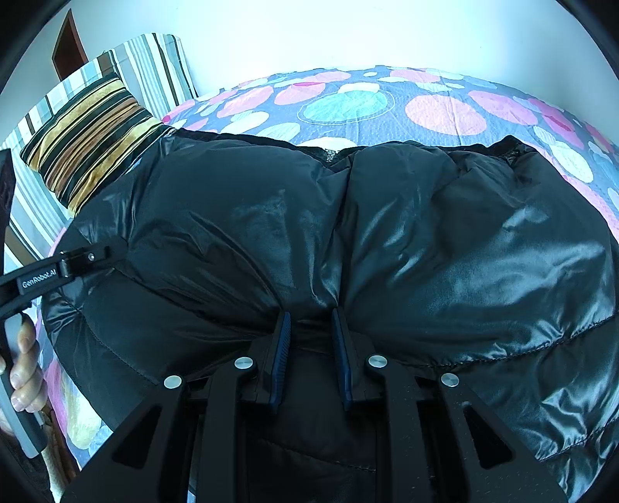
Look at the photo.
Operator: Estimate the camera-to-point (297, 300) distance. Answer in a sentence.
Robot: The camera is 11.9 centimetres from point (297, 300).
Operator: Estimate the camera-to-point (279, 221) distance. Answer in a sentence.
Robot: The camera is 13.5 centimetres from point (279, 221).
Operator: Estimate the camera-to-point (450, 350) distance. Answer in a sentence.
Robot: The camera is 9.7 centimetres from point (450, 350).
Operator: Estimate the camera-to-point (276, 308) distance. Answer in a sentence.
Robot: The camera is 12.0 centimetres from point (276, 308).
